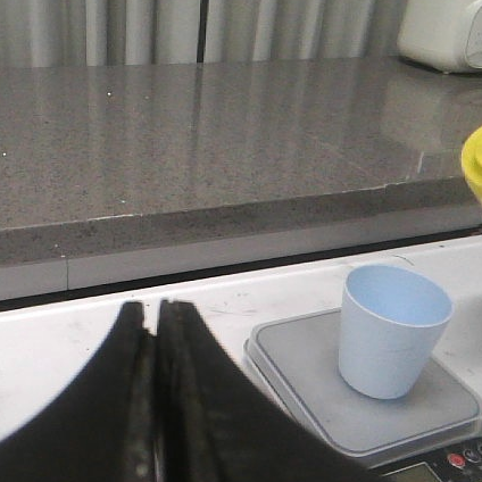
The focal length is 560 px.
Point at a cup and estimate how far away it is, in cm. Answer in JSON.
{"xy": [379, 358], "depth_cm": 40.8}
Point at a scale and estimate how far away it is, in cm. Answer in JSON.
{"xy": [429, 439], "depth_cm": 40.9}
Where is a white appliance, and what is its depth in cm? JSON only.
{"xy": [462, 24], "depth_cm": 110.3}
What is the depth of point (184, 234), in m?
0.598
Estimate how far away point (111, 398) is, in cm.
8.2
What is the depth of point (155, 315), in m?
0.576
